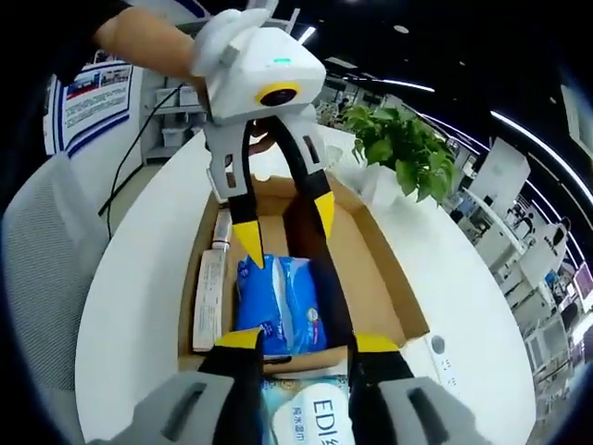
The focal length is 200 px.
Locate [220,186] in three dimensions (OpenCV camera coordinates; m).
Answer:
(-0.064, -0.040, 0.134)

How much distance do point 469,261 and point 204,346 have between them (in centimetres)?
79.0

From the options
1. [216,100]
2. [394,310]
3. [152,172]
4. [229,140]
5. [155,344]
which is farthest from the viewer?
[152,172]

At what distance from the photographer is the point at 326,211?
6.95 inches

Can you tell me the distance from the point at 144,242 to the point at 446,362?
0.58m

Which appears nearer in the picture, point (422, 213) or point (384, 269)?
point (384, 269)

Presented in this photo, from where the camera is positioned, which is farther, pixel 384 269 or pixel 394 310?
pixel 384 269

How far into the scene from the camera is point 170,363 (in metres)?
0.15

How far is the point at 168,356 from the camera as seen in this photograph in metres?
0.16

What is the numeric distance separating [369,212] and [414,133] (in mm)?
257

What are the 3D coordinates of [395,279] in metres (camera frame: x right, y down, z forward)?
(0.153, 0.068, 0.303)

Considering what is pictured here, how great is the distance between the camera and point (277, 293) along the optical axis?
204 mm

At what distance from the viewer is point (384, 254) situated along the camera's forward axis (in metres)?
0.34

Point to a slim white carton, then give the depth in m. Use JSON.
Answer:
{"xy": [210, 298], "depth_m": 0.170}

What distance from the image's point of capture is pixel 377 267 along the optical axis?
0.34 m

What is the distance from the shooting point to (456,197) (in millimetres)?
2616

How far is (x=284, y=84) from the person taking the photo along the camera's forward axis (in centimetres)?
8.4

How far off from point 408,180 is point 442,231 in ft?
1.12
